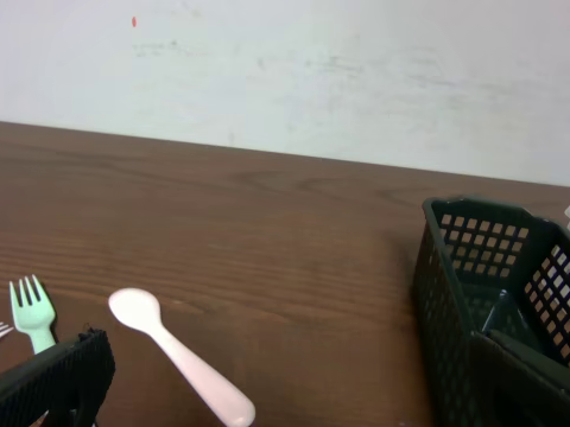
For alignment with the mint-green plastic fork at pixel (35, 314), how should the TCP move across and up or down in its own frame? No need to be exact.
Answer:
19 centimetres left; 12 centimetres down
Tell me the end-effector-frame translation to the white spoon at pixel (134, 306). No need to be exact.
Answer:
12 centimetres left; 13 centimetres down; 18 centimetres forward
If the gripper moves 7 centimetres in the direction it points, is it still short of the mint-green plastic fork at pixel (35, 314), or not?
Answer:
Yes
